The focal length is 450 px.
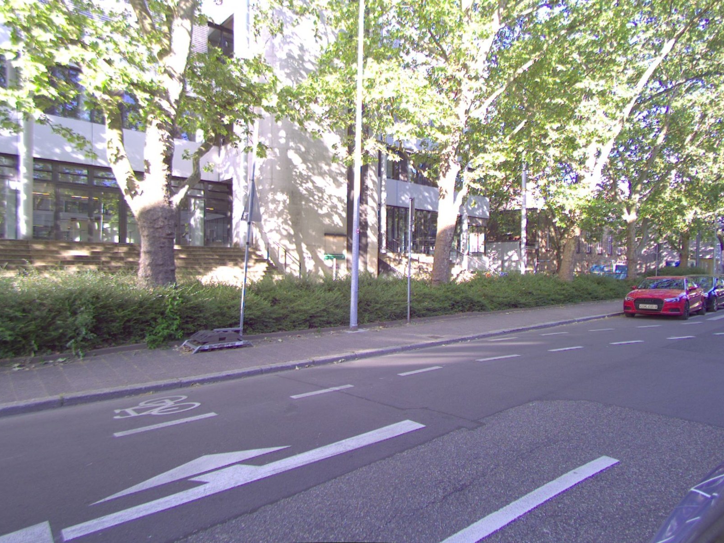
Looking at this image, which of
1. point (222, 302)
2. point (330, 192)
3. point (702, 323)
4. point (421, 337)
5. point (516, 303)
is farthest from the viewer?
point (330, 192)

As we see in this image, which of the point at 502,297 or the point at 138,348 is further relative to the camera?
the point at 502,297

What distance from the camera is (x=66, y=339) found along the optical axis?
6891mm

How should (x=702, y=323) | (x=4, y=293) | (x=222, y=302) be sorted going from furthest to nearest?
(x=702, y=323)
(x=222, y=302)
(x=4, y=293)

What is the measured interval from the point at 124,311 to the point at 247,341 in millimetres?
2129

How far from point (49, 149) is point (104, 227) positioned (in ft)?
17.2

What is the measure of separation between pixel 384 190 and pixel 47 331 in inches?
752

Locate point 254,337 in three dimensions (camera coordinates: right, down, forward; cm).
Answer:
(-215, 127, 897)

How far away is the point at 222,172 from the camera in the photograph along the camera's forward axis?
70.5 ft

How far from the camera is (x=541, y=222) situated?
1704 inches

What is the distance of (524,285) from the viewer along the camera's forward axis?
1772 cm

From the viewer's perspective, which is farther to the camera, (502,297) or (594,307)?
(594,307)

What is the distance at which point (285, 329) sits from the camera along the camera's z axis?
9.65m

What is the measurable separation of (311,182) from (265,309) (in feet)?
37.2

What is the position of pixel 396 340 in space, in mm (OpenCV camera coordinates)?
(720, 1383, 9445)

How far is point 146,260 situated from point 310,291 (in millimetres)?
4128

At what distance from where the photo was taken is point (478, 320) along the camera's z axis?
41.9 feet

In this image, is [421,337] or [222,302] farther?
[421,337]

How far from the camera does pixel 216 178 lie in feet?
71.2

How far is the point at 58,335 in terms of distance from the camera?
683 cm

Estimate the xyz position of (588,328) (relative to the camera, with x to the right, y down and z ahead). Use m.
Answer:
(6.10, 1.47, 12.38)

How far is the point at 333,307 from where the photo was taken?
1079 cm

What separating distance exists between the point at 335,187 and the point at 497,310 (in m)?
9.38
